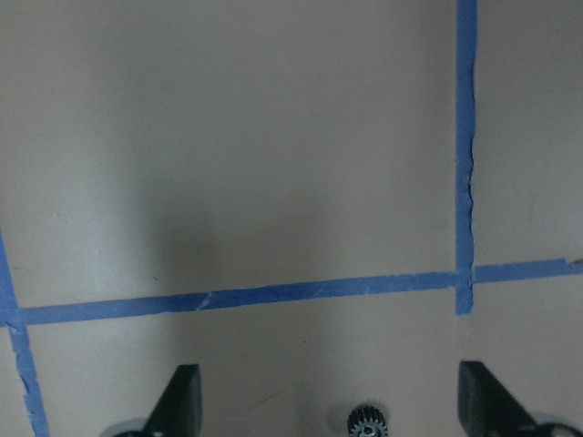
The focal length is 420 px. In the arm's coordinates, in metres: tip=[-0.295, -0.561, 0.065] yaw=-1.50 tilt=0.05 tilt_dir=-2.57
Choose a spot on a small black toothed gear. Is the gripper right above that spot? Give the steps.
Small black toothed gear: pixel (367, 422)
Where the gripper would land: (314, 306)
Error right in the picture ~ 0.028 m
Error up in the picture ~ -0.067 m
Picture right, in the arm's axes = (cos(yaw), sin(yaw)) = (cos(-1.50), sin(-1.50)) = (0.071, -0.997)
Picture up, in the arm's axes = (-sin(yaw), cos(yaw)) = (0.997, 0.071)
Move = error right * picture right + error up * picture up = 0.028 * (0.071, -0.997) + (-0.067) * (0.997, 0.071) = (-0.065, -0.033) m
New position = tip + move = (-0.295, -0.561) + (-0.065, -0.033) = (-0.360, -0.594) m
Distance to move = sqrt((-0.065)**2 + (-0.033)**2) = 0.073 m
Lined up (within 0.02 m)? 0.073 >= 0.02, so no
